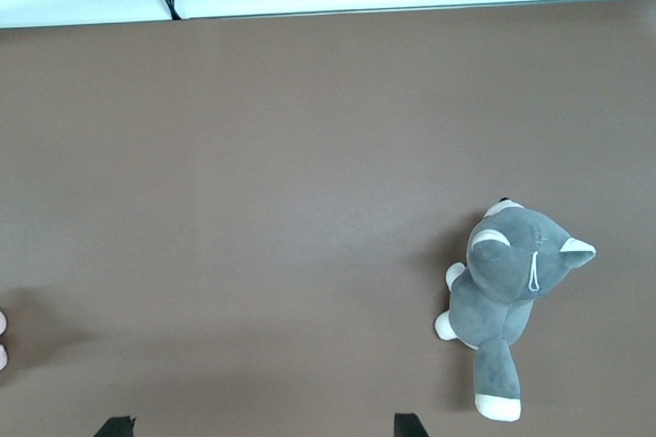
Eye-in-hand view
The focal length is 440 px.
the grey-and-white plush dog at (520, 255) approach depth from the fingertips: 33.3 cm.
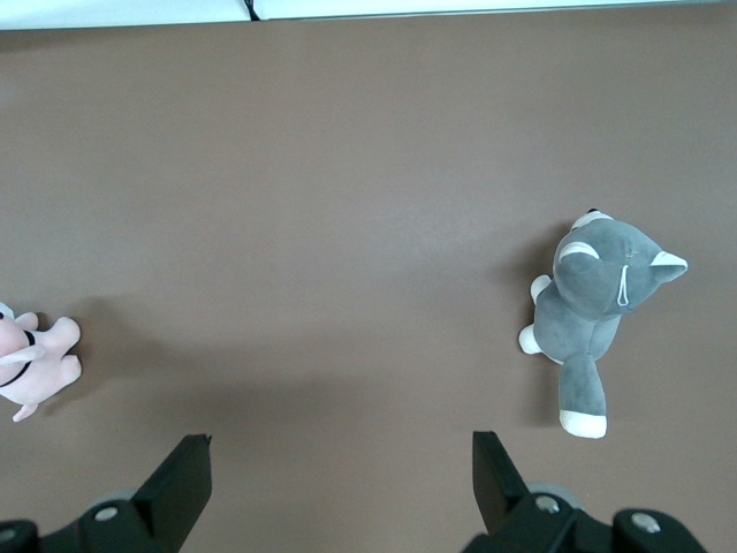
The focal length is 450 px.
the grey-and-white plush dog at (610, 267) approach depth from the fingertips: 32.3 cm.
